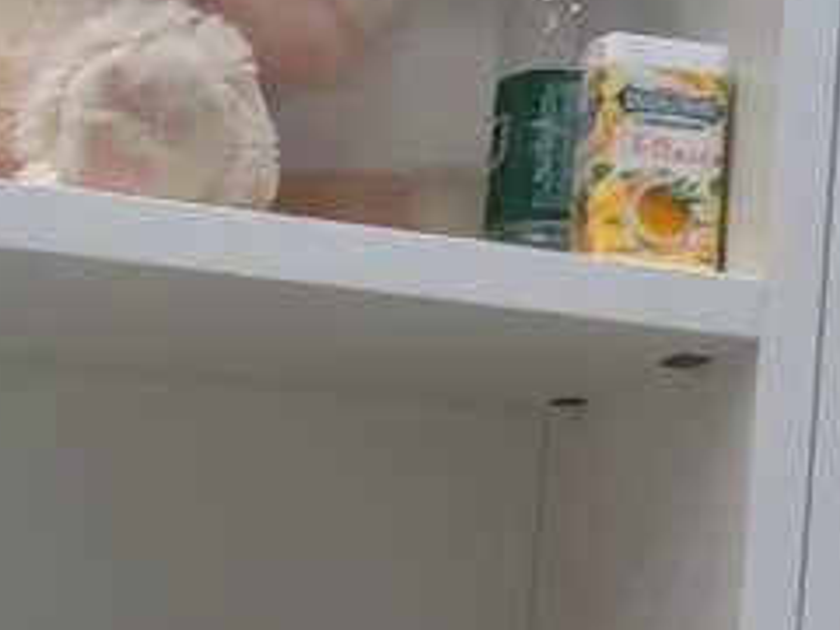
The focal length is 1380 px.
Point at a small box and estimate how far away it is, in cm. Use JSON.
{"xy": [656, 92], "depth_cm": 43.0}
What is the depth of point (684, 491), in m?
0.45
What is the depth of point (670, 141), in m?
0.43
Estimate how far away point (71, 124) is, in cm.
37.9
